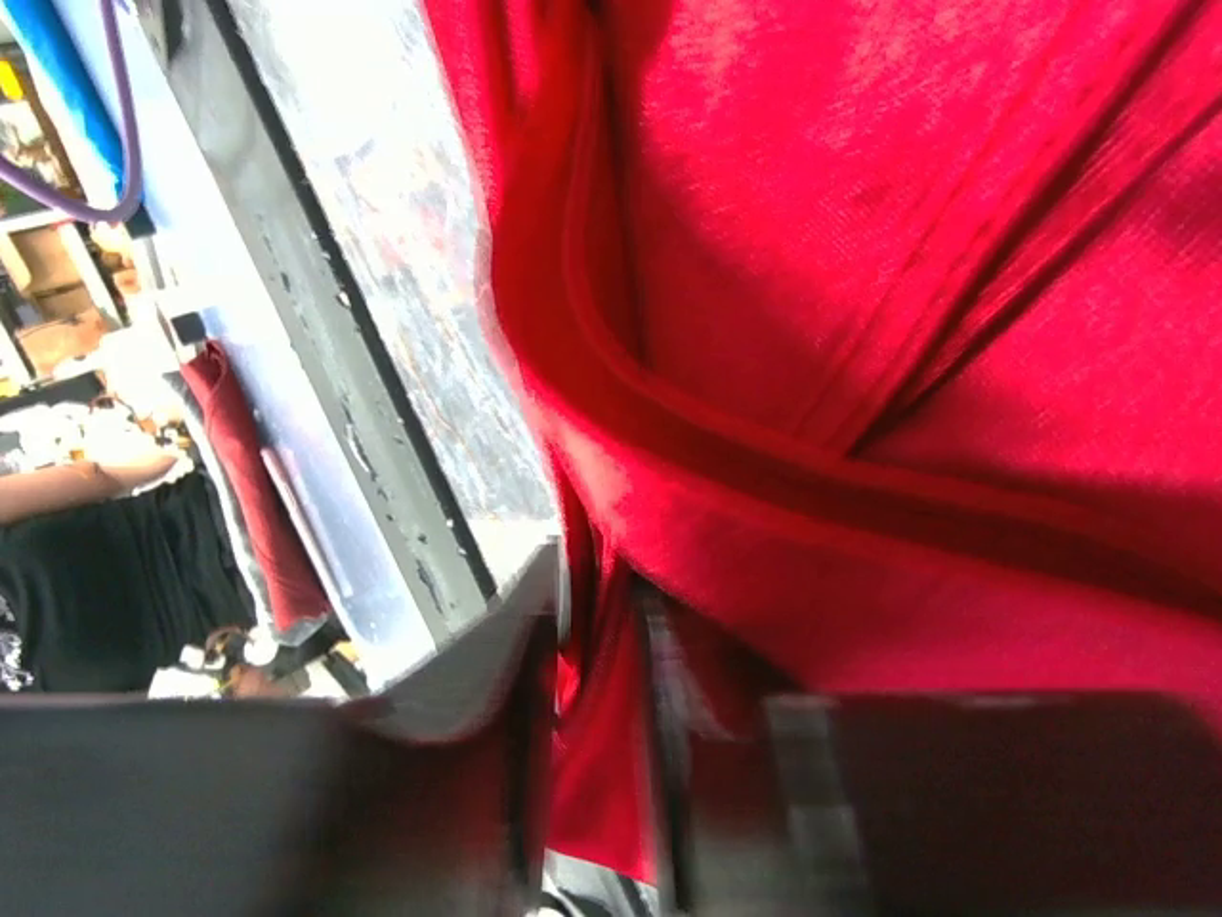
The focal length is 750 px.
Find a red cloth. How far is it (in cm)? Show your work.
Pixel: (294, 591)
Endpoints: (197, 355), (304, 619)
Size in pixels = sqrt((304 - 197)^2 + (619 - 355)^2) = 285 px
True size: about 24.9 cm
Depth = focal length * true size / size in pixels = 750 * 24.9 / 285 = 65.5 cm
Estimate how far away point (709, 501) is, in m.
0.087
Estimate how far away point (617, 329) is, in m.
0.098
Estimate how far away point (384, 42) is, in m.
0.159
